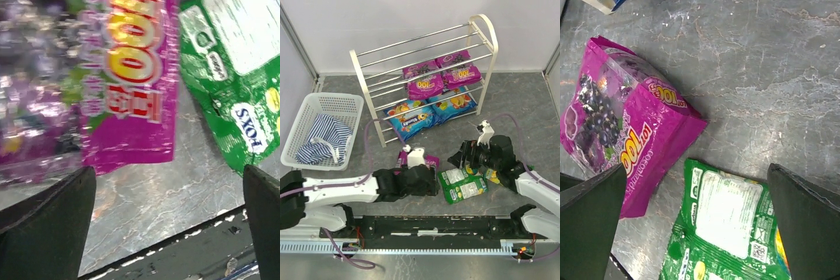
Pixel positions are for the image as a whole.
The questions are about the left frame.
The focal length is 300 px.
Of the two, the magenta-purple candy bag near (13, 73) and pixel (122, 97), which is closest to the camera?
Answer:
magenta-purple candy bag near (13, 73)
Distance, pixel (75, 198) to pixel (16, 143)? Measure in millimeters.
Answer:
44
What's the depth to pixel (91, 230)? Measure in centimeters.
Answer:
21.8
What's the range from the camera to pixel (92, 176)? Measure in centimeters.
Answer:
14.6
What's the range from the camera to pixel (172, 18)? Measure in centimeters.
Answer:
14.9
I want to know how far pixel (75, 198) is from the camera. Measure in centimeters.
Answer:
12.1
